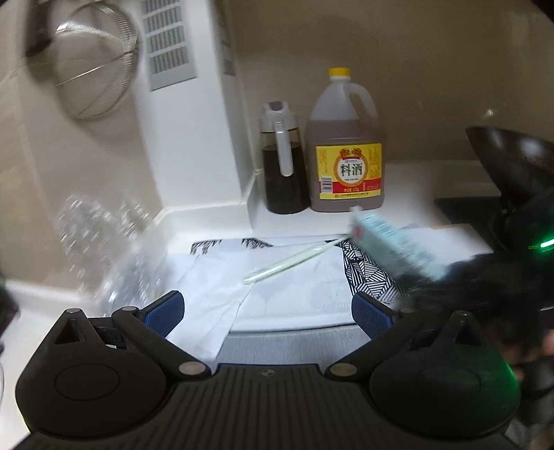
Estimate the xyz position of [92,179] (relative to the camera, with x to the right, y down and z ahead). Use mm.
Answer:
(-223, -65, 264)

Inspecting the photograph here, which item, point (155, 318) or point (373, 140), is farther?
point (373, 140)

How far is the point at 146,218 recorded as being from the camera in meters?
0.386

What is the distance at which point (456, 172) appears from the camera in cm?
49.6

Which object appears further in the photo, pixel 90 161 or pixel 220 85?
pixel 220 85

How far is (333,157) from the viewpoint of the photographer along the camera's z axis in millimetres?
409

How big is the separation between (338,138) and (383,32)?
0.278 metres

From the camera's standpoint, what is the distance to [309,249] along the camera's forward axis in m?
0.357

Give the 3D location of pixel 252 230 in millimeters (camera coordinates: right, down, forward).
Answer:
(-32, -3, 447)

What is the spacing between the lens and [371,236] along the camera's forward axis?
1.002ft

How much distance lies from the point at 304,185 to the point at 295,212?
0.056m

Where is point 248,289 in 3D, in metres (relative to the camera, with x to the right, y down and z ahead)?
(-0.029, 0.070, 0.310)

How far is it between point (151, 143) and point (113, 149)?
8.6 centimetres

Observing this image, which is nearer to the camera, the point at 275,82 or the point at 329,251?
the point at 329,251

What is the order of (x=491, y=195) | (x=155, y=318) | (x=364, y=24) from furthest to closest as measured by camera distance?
(x=491, y=195) > (x=364, y=24) > (x=155, y=318)

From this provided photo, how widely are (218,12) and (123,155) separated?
11.12 inches

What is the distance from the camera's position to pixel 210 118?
359 millimetres

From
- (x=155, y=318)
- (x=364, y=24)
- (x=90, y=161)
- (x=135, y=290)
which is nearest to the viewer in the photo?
(x=155, y=318)

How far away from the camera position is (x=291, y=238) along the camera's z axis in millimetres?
387

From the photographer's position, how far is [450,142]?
477mm

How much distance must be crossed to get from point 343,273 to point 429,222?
22.1 cm

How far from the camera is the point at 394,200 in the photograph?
0.476 m

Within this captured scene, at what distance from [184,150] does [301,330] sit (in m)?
0.316
